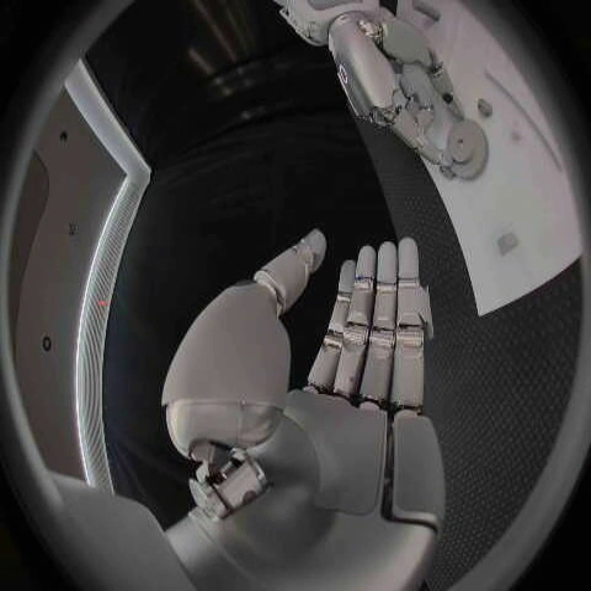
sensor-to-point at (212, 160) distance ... 100.4 centimeters
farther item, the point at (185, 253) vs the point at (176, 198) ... The point at (176, 198)
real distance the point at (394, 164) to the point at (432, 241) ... 19.0 centimeters
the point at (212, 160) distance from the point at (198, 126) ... 42.0 centimeters
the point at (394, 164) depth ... 30.7 centimeters
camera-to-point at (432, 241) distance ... 22.6 centimeters
